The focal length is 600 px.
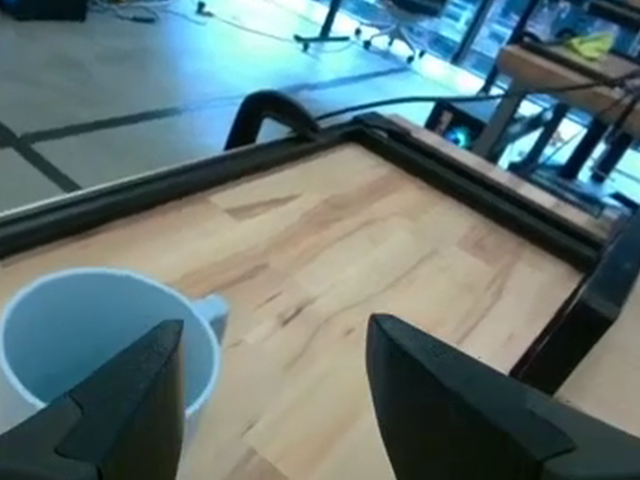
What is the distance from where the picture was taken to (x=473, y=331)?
1.652ft

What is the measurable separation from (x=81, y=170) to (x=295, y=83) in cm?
186.3

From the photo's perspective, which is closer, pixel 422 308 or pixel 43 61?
pixel 422 308

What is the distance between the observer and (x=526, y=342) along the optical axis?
0.521 metres

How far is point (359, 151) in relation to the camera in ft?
2.460

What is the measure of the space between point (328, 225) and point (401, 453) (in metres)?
0.467

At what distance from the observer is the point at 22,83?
2.348m

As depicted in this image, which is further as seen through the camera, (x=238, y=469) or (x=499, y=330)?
(x=499, y=330)

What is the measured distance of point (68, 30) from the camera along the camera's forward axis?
3.032 m

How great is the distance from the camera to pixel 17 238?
0.362 meters

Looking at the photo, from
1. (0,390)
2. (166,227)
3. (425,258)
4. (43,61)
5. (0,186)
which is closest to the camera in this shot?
(0,390)

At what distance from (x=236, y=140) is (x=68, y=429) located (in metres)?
0.652

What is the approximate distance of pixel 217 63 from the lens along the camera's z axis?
3.435m

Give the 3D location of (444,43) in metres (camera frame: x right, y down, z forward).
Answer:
(0.866, -1.415, 4.479)

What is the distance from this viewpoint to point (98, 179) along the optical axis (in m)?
1.985

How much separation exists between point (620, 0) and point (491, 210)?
3102 mm

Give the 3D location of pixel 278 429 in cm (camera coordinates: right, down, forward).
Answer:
(-2.4, 10.8, 33.9)

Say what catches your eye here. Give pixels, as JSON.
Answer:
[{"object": "mug", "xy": [92, 359]}]
